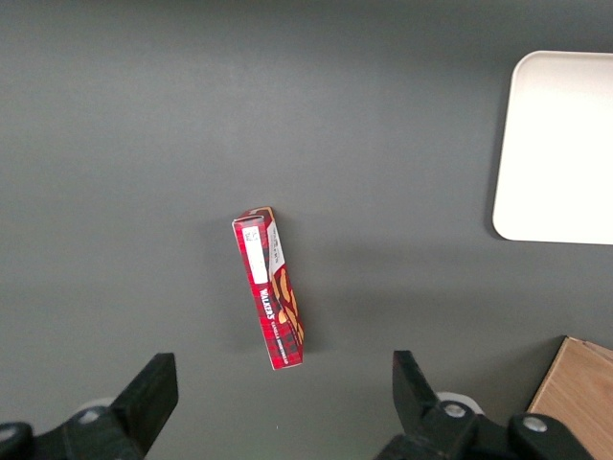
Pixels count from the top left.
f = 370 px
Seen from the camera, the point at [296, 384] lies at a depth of 627 millimetres.
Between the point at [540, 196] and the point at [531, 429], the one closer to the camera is the point at [531, 429].
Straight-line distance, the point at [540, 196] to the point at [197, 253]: 531 millimetres.
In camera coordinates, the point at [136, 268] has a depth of 591 millimetres.
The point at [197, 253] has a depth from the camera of 585 millimetres.
